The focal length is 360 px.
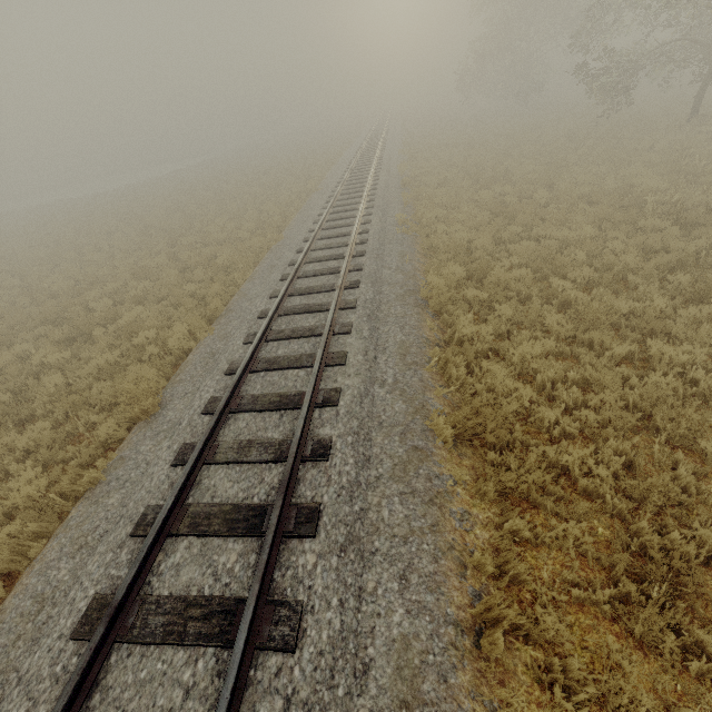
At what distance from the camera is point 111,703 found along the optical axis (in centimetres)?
330

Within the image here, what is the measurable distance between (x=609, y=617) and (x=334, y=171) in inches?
1059

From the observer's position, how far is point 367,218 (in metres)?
14.2

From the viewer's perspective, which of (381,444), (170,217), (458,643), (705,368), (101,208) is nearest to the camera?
(458,643)

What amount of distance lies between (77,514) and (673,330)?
34.5 feet

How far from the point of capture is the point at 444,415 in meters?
5.70

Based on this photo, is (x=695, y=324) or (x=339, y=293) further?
(x=339, y=293)

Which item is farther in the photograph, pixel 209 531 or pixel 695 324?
pixel 695 324

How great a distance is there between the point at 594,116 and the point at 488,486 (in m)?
29.6

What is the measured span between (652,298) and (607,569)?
5.99 metres

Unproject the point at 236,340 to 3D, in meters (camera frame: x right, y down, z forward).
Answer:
(-2.78, -0.35, 8.27)

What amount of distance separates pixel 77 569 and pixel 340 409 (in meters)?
4.03

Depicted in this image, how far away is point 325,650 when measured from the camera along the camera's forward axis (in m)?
3.37

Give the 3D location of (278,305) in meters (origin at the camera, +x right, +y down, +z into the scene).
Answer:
(-1.96, -1.29, 9.05)

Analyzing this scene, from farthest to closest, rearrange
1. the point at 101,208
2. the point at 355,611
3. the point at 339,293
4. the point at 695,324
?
1. the point at 101,208
2. the point at 339,293
3. the point at 695,324
4. the point at 355,611

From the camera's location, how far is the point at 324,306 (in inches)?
344

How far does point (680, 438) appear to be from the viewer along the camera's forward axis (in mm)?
5023

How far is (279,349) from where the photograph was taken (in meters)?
7.62

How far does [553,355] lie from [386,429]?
3.85 metres

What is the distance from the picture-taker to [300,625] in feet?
11.6

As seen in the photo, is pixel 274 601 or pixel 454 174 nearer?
pixel 274 601
